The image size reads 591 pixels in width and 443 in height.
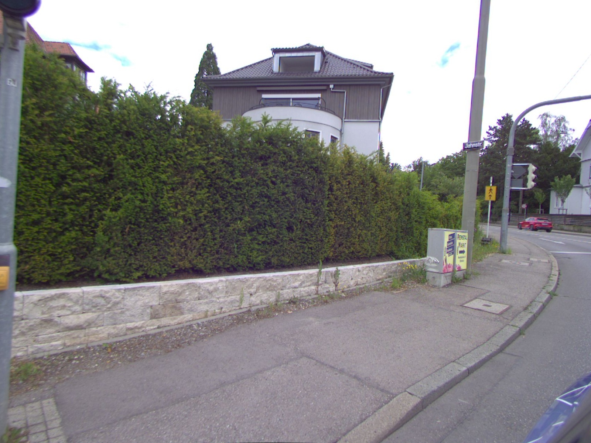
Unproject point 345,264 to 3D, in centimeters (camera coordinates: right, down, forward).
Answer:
(91, 76, 677)

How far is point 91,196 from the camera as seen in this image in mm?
3907

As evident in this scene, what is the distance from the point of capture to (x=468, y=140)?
348 inches

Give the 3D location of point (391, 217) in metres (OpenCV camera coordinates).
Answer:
(2.19, -0.09, 8.51)

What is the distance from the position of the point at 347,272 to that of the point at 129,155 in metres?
4.08

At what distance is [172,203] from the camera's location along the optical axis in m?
4.55

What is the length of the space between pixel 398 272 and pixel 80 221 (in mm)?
6199

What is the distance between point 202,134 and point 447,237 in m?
5.16

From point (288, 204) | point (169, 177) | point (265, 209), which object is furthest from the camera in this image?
point (288, 204)

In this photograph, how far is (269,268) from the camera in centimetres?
582

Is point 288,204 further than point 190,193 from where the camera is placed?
Yes

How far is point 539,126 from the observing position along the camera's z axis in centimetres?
6854

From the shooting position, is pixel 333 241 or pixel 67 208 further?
pixel 333 241

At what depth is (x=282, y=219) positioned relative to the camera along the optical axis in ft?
19.6

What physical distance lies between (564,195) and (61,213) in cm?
5599

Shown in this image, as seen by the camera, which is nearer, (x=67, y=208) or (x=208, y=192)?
(x=67, y=208)

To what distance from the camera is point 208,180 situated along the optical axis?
4.95 m

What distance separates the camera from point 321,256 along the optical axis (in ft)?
21.9

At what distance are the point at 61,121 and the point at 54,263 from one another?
1.44 m

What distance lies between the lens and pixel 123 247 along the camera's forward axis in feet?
13.6

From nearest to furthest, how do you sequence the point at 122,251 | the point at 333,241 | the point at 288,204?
the point at 122,251, the point at 288,204, the point at 333,241

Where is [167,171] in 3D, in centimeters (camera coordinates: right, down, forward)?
(-160, -60, 451)

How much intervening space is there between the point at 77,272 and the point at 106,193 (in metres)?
0.90
